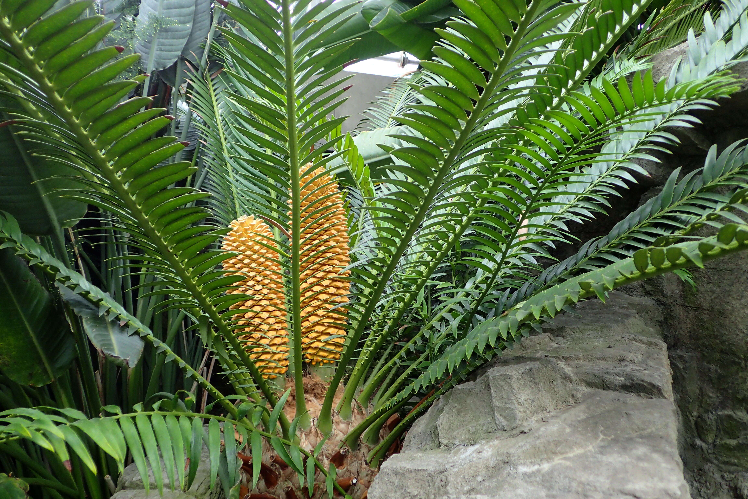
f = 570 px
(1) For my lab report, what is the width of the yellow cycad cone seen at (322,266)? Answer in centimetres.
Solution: Approximately 10.6 centimetres
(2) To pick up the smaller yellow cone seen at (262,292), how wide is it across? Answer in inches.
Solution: Approximately 4.6 inches
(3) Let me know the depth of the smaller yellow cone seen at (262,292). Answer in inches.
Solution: Approximately 48.8 inches
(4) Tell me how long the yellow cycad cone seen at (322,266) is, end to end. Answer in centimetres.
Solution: Approximately 42.5 centimetres
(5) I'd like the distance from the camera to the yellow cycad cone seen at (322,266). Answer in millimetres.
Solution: Approximately 1265 millimetres
